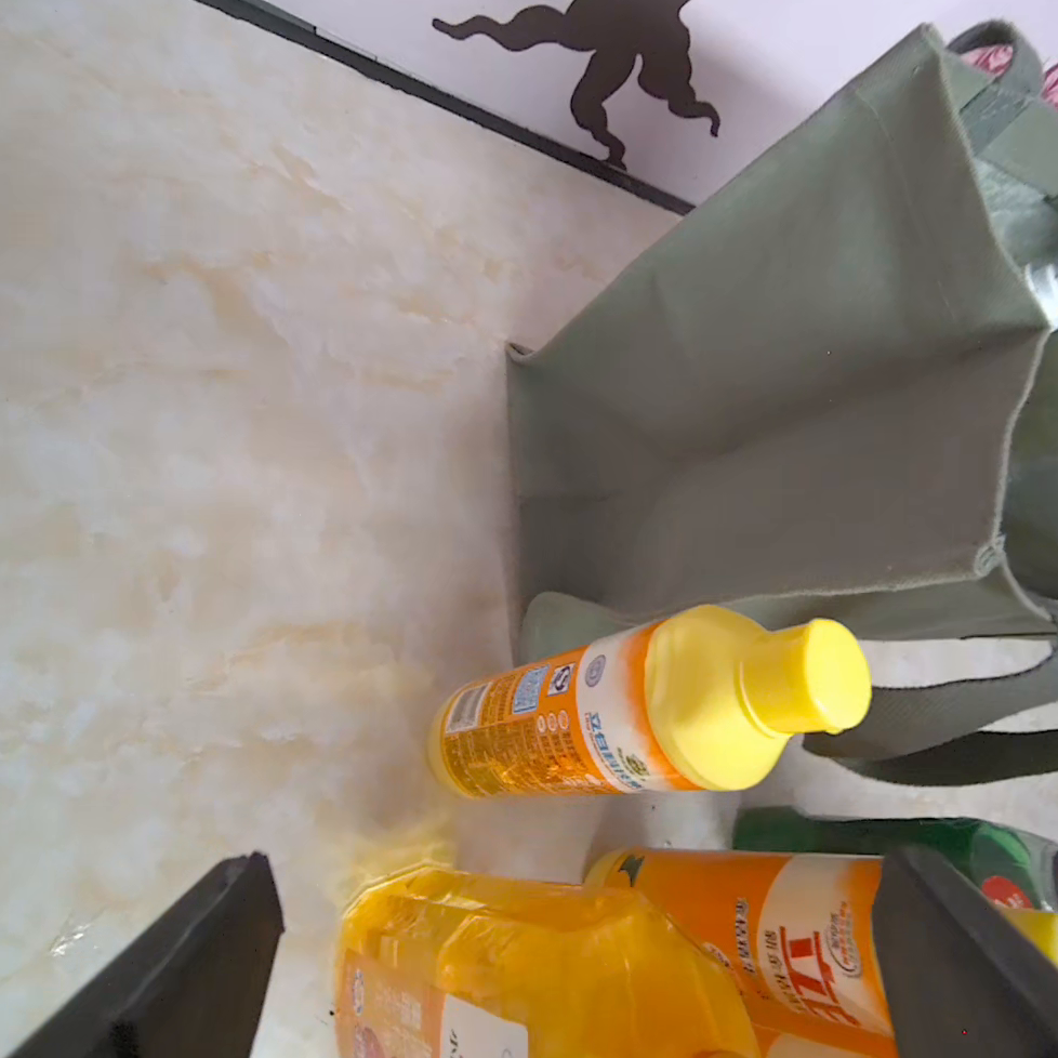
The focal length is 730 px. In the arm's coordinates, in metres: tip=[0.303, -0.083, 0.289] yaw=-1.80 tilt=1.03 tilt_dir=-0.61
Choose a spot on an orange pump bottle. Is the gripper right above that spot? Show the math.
Orange pump bottle: at (512, 989)
Going straight down, the gripper lands at: (233, 881)
Gap right in the image: about 0.053 m
Gap up in the image: about -0.025 m
Image right, in the arm's axes = (cos(yaw), sin(yaw)) = (cos(-1.80), sin(-1.80)) = (-0.227, -0.974)
Image up, in the arm's axes = (-sin(yaw), cos(yaw)) = (0.974, -0.227)
Move = gap right * image right + gap up * image up = 0.053 * (-0.227, -0.974) + (-0.025) * (0.974, -0.227) = (-0.036, -0.046) m
Goal = tip + move = (0.303, -0.083) + (-0.036, -0.046) = (0.267, -0.129) m
Distance to move = sqrt((-0.036)^2 + (-0.046)^2) = 0.058 m
Lined up (within 0.02 m)? 0.058 >= 0.02, so no
